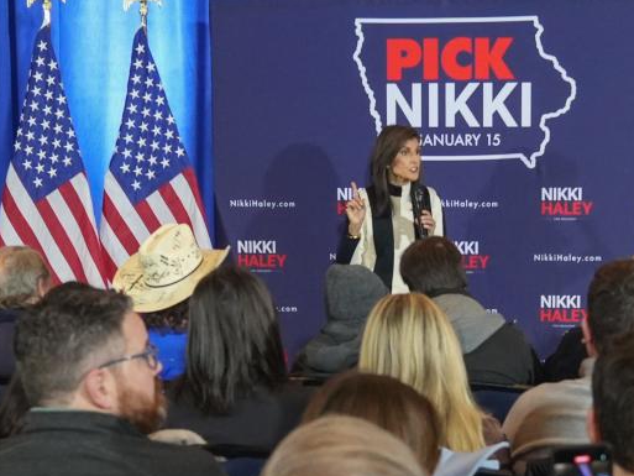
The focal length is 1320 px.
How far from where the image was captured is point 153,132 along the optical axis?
695 centimetres

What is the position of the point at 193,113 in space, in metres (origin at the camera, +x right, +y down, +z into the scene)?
(-0.70, -0.71, 7.50)

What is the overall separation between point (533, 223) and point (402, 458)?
519 cm

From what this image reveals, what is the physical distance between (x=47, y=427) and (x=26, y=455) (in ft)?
0.30

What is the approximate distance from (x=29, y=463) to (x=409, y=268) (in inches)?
97.1

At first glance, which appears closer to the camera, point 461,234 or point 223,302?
point 223,302

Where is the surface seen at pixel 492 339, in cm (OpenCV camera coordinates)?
(57, 33, 431)

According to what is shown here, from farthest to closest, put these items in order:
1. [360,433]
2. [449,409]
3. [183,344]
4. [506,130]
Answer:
[506,130] → [183,344] → [449,409] → [360,433]

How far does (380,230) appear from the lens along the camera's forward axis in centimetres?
617

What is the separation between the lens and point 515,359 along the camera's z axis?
4303 mm

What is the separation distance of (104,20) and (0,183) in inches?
43.9

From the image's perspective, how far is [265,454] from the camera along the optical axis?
9.25ft

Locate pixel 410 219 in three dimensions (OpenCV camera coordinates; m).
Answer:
(0.44, -0.09, 6.17)

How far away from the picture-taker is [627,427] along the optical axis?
222 cm

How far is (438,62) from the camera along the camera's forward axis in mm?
6589

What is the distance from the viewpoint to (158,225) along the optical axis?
6.89 m

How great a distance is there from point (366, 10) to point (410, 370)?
3.72m

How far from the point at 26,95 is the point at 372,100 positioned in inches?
73.7

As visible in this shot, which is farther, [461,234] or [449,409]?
[461,234]

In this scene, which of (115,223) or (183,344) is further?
(115,223)

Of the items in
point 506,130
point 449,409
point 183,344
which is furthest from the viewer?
point 506,130

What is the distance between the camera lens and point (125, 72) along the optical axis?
7670 millimetres

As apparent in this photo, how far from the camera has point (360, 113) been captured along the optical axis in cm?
664
